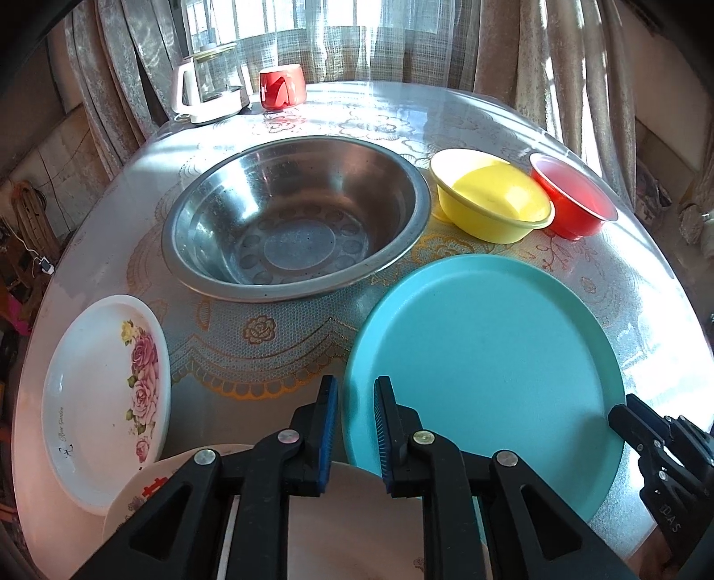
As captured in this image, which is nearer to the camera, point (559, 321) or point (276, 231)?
point (559, 321)

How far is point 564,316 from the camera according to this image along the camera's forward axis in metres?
0.164

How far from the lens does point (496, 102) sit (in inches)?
20.97

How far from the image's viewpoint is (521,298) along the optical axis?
0.170 meters

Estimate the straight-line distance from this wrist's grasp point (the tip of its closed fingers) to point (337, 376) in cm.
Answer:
2.1

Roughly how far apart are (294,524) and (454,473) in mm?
82

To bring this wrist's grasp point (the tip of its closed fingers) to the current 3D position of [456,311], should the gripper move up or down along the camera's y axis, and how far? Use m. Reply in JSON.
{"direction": "up", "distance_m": 0.035}

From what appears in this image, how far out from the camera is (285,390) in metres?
0.145

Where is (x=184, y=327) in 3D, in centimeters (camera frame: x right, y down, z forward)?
(-11.9, 1.1, 16.4)

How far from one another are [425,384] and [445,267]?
3.10 inches

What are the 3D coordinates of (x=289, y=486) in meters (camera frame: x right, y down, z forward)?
(-0.018, 0.049, 0.064)

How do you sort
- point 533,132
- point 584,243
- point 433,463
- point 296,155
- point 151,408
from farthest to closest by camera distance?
point 533,132
point 584,243
point 296,155
point 151,408
point 433,463

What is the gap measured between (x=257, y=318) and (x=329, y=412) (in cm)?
9.9

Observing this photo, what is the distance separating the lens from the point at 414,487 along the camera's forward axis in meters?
0.065

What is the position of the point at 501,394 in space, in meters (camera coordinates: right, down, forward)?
(0.085, 0.048, 0.138)

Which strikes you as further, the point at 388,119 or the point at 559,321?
the point at 388,119

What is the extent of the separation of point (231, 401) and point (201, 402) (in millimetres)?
21

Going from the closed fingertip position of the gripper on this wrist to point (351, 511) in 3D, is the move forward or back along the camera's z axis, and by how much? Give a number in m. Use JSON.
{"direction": "back", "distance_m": 0.039}

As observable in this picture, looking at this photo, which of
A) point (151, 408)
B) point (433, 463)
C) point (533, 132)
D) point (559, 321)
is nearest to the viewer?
point (433, 463)

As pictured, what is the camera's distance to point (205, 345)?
0.518ft

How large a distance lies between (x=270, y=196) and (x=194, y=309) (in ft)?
0.359

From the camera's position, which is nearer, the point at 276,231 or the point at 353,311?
the point at 353,311

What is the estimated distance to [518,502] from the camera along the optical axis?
4.7cm

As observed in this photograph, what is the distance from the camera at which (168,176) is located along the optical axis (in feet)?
0.940

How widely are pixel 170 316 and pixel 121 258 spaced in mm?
129

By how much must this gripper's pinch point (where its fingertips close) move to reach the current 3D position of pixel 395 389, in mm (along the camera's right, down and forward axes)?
(21, 6, 9)

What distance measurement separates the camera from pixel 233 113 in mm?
400
